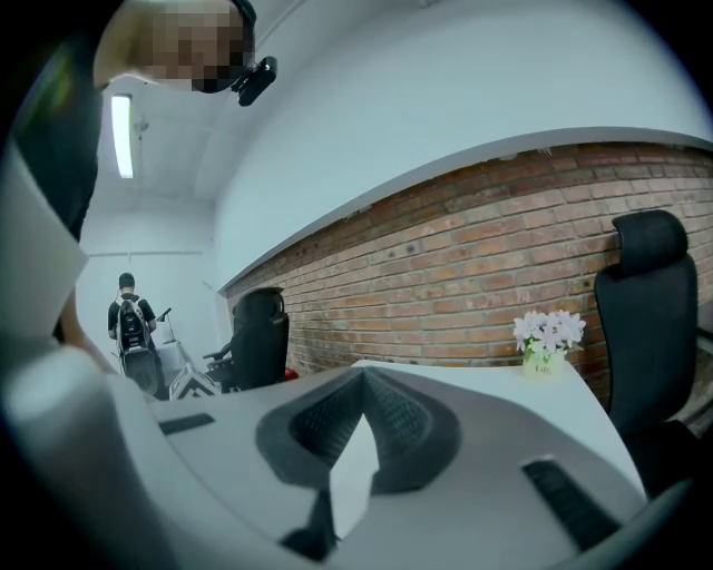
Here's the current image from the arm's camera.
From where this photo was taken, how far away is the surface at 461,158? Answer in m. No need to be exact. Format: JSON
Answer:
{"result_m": 0.42}
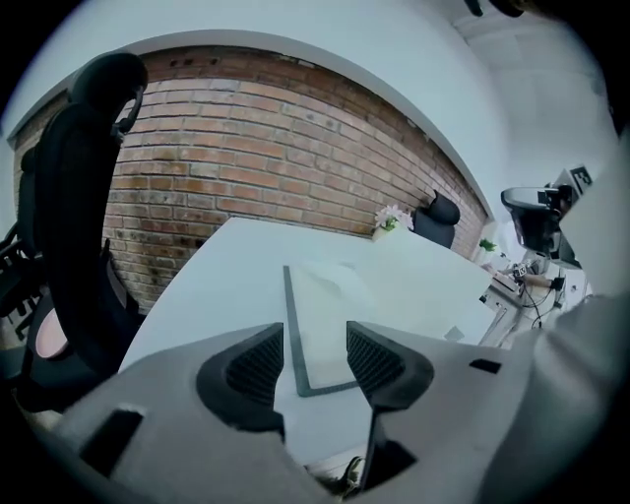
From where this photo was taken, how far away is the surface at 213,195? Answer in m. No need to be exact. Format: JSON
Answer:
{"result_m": 0.50}
